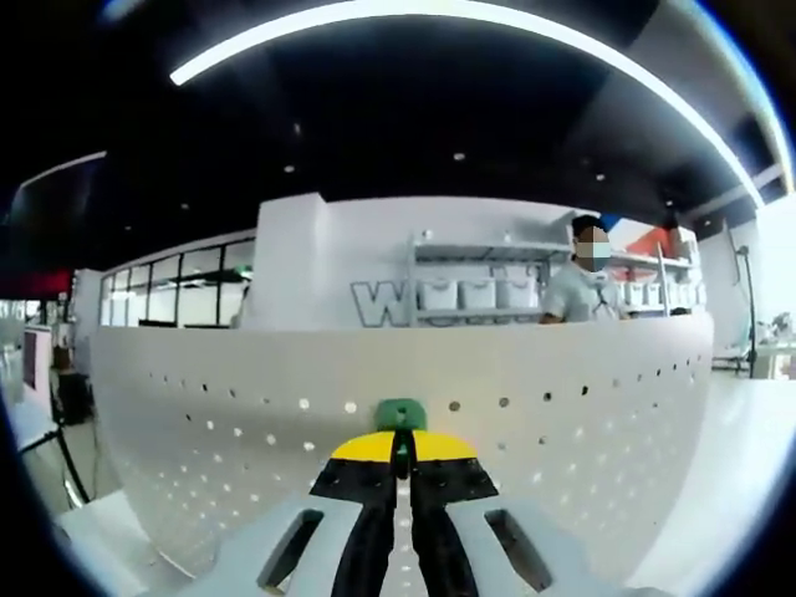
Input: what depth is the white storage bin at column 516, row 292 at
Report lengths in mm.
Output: around 2009 millimetres
